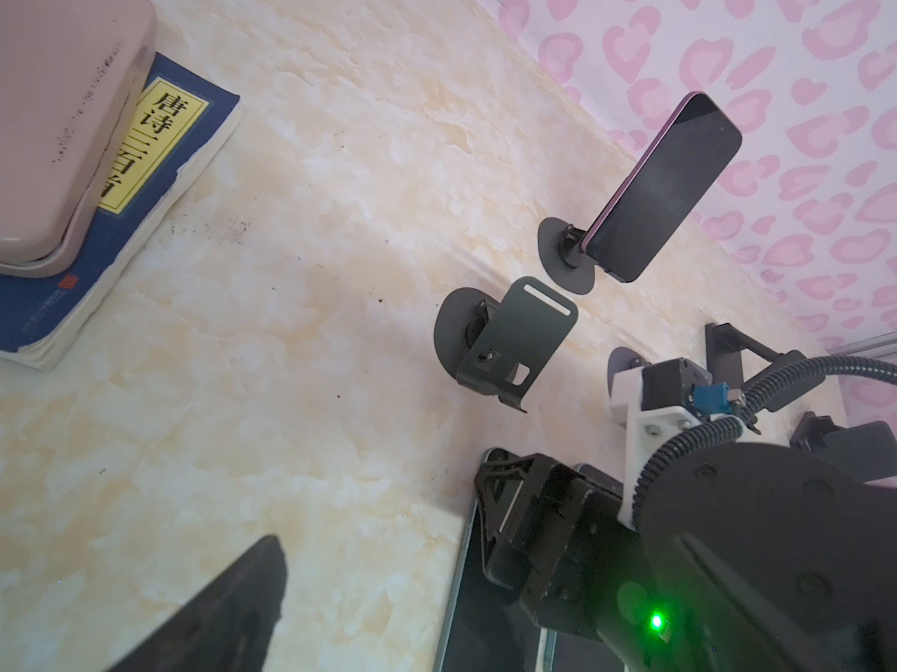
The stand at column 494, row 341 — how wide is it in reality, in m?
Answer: 0.095 m
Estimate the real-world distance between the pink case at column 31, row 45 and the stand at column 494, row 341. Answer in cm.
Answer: 27.2 cm
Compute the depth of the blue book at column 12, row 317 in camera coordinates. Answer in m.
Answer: 0.175 m
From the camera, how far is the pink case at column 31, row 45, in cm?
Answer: 18.8 cm
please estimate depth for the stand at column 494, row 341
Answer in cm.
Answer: 27.3 cm
